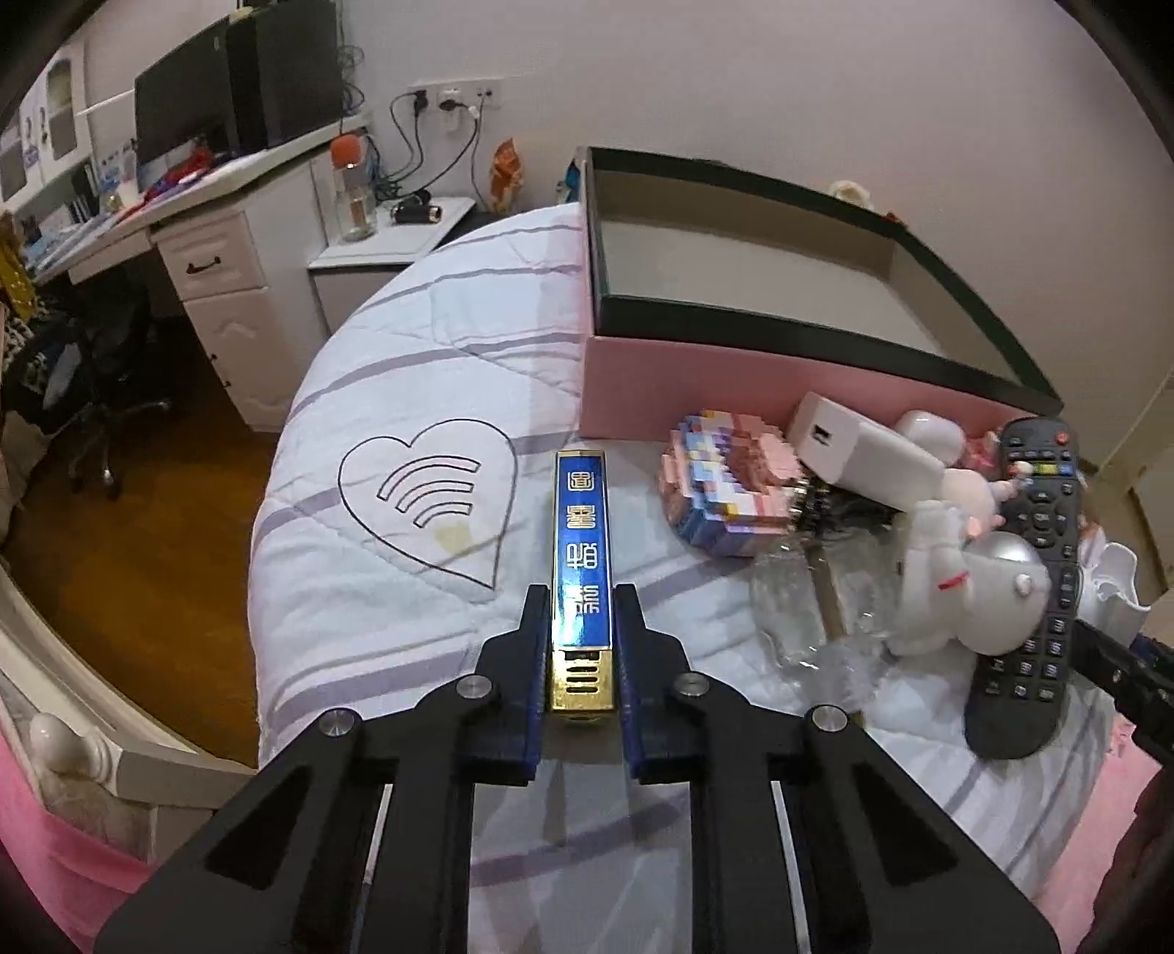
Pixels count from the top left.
Input: Would the blue bar make it through a 0.033 m-wide passage?
Output: Yes
